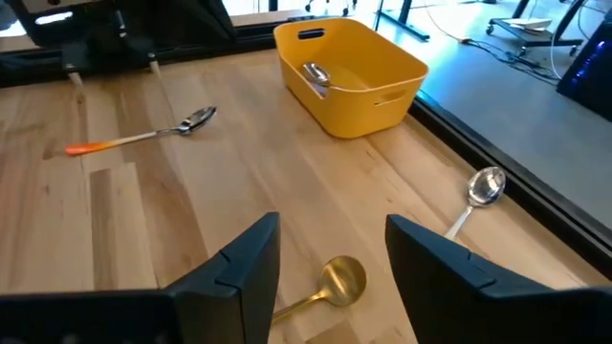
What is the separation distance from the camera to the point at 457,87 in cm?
232.0

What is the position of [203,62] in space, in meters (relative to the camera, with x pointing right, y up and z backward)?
(-0.183, 0.185, -0.518)

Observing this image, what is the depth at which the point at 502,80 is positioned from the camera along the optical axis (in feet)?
8.03

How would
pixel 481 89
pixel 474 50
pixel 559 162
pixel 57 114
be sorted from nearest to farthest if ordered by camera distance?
pixel 57 114 < pixel 559 162 < pixel 481 89 < pixel 474 50

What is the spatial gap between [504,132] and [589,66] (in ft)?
3.15

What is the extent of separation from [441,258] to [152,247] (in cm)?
26.7

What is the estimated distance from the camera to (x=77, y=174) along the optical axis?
32.5cm

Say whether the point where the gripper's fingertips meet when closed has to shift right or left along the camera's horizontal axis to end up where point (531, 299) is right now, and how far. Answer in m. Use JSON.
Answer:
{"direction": "right", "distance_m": 0.023}

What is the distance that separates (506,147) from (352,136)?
1.83 m

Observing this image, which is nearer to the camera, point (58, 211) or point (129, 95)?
point (58, 211)

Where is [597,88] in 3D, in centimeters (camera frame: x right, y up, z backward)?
(204.2, 60.1, -219.6)

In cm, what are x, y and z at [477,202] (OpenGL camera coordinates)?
(17.9, -3.2, -33.3)

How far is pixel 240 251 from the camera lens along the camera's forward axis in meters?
0.07

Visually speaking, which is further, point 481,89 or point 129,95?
point 481,89

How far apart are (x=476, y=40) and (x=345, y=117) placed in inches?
127.05

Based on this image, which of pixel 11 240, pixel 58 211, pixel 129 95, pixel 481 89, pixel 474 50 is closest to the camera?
pixel 11 240

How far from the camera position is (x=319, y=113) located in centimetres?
39.5

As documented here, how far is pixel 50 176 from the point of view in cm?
31.9

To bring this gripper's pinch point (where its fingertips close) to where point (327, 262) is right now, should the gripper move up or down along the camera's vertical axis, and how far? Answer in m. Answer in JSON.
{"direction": "down", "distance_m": 0.060}

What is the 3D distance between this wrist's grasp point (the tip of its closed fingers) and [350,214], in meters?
0.21

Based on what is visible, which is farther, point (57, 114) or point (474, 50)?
point (474, 50)

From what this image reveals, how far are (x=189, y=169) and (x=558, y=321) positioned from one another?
344 millimetres

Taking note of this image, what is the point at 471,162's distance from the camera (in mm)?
382

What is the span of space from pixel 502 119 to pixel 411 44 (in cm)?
118.8

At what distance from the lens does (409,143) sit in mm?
402

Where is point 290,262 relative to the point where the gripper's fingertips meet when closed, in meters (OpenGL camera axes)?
(-0.030, -0.061, -0.163)

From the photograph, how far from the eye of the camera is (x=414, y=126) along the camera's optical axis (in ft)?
1.41
